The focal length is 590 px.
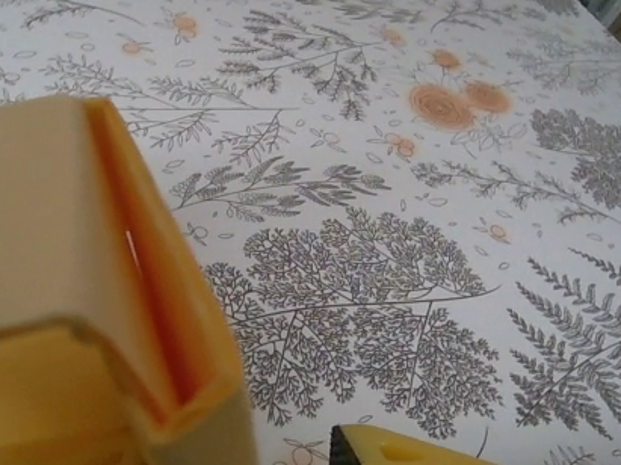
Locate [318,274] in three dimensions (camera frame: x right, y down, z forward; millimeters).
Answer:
(3, 17, 248)

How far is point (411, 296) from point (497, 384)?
0.156 ft

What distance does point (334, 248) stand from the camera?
0.260m

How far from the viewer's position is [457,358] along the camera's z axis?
243 millimetres

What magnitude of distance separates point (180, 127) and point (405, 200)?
0.376 feet

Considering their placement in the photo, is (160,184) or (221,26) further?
(221,26)

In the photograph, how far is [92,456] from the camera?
0.076 meters

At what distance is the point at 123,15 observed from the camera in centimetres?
32.2

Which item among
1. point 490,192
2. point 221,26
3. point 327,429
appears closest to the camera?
point 327,429

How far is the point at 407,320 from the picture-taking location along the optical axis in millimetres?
247

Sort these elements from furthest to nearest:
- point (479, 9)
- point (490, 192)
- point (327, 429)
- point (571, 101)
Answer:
1. point (479, 9)
2. point (571, 101)
3. point (490, 192)
4. point (327, 429)

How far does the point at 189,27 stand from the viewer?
0.333 metres

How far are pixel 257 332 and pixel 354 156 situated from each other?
0.395 ft

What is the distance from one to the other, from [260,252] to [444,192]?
0.112 meters

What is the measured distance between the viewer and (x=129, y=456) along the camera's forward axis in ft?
0.253

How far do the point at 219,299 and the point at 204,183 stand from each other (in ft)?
0.197

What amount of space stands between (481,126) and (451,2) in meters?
0.147

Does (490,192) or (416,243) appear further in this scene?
(490,192)

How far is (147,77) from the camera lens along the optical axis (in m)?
0.294

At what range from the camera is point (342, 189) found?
285mm

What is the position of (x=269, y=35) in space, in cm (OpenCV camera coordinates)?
(-2.5, -11.8, 35.3)

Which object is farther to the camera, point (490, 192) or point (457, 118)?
point (457, 118)

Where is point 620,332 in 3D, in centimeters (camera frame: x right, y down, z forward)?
(13.9, 4.5, 28.1)
